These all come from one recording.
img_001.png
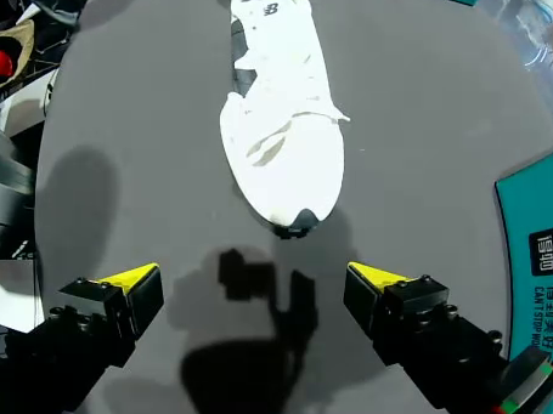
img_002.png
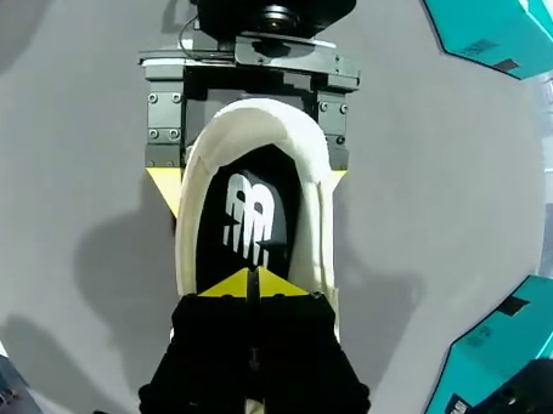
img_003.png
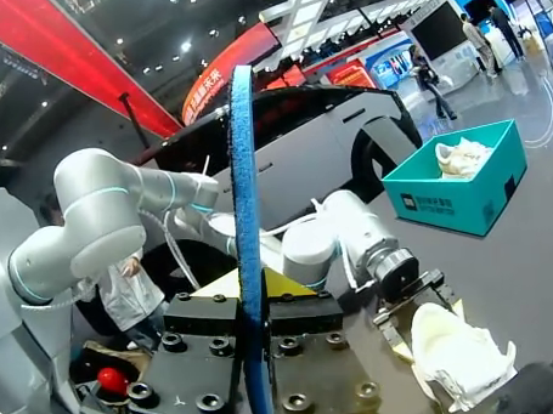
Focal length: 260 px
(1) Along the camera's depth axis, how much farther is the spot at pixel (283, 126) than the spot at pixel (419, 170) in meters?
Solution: 1.889 meters.
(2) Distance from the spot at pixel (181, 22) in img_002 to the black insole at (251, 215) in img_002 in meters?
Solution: 0.179 meters.
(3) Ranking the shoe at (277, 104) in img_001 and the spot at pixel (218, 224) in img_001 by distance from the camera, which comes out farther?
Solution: The spot at pixel (218, 224) in img_001.
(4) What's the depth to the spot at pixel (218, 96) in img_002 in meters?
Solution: 0.186 meters.
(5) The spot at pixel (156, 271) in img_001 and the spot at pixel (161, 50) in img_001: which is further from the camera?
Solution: The spot at pixel (161, 50) in img_001.
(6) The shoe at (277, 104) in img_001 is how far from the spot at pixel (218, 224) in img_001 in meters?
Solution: 0.123 meters.
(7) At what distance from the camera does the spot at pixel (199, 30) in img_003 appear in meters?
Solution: 5.078 meters.
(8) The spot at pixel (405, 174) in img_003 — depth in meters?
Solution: 0.767 meters.
